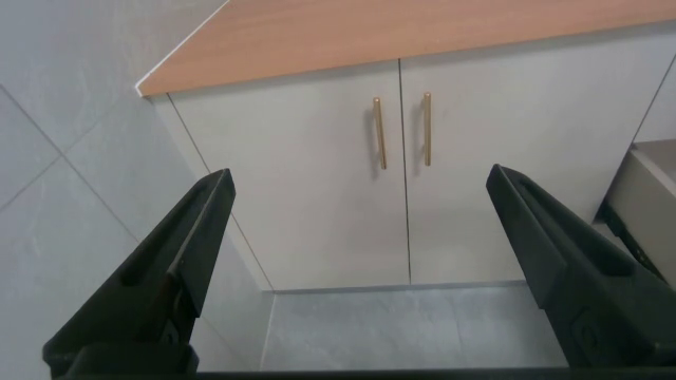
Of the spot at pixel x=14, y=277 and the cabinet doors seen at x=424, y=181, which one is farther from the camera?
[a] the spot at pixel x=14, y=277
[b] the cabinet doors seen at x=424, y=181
b
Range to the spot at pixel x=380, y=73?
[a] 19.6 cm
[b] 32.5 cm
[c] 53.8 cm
c
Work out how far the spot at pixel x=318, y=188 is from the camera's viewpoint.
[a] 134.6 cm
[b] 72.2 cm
b
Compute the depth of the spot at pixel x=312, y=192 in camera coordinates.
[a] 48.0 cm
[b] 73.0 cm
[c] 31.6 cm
b
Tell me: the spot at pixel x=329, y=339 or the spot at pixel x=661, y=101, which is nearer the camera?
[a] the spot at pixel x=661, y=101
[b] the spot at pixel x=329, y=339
a
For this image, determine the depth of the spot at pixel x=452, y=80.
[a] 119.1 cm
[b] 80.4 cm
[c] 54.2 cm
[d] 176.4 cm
c
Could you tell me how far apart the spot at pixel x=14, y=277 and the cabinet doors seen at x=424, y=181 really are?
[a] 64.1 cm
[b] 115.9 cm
a
